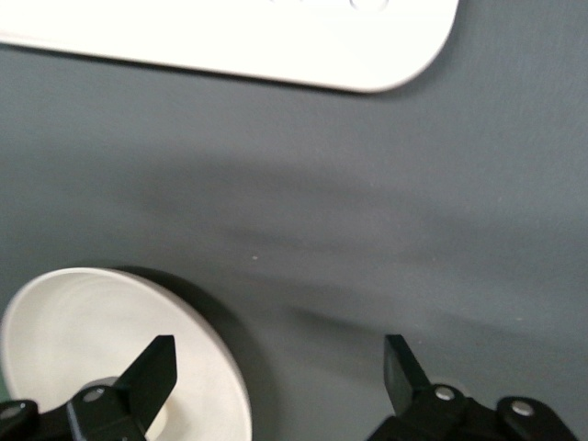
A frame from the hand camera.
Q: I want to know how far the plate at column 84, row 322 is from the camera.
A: I'd say 10.4 inches.
